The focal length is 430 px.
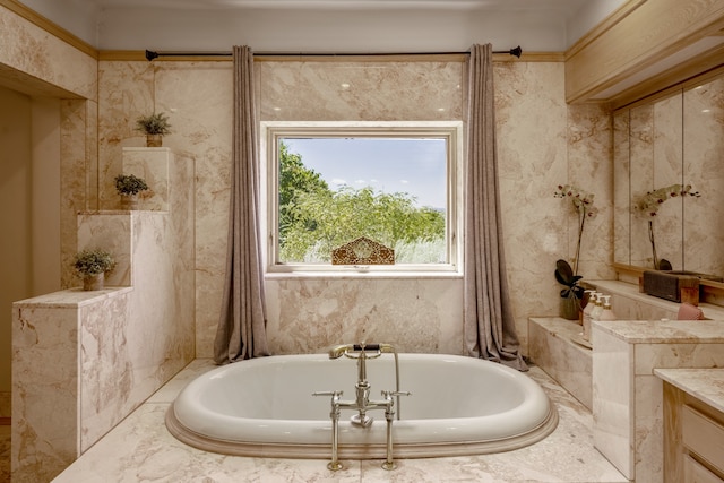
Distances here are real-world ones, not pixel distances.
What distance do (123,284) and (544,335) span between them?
2.32 metres

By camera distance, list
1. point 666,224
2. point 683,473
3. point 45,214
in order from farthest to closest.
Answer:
point 45,214
point 666,224
point 683,473

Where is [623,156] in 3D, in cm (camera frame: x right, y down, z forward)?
(162, -53, 269)

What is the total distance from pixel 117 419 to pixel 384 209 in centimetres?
195

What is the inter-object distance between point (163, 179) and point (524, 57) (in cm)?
235

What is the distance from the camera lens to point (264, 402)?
91.3 inches

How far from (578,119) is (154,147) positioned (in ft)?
8.62

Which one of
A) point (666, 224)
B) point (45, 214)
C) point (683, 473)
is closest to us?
point (683, 473)

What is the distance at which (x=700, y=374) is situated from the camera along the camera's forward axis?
138 cm

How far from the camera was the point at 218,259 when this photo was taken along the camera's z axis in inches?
111

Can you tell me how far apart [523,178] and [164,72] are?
2.41 metres

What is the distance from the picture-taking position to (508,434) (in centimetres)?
168

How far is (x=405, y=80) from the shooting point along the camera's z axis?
2777 mm

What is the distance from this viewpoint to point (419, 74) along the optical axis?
278 centimetres

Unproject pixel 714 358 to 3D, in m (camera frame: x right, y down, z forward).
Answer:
(1.18, 0.39, 1.44)

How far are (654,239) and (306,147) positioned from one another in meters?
2.19

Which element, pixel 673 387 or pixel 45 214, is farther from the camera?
pixel 45 214

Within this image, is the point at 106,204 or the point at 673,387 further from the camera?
the point at 106,204

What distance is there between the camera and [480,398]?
2238 mm

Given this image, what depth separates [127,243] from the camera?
2107mm

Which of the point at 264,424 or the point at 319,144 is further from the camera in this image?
the point at 319,144

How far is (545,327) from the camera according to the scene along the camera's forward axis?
2574mm

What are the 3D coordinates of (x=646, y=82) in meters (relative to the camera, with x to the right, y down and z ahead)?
(1.55, -0.87, 2.36)
